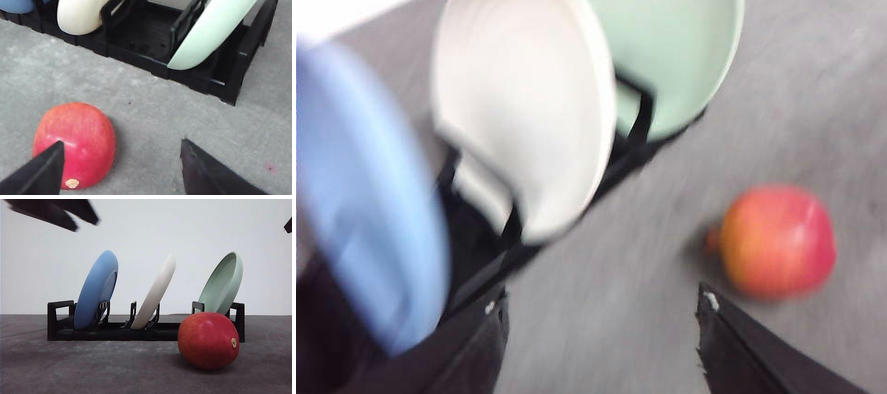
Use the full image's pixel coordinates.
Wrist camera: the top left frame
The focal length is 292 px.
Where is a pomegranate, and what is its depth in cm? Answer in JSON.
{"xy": [78, 139], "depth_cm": 24.6}
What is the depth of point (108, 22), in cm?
37.5
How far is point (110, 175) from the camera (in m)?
0.294
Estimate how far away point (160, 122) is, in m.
0.325
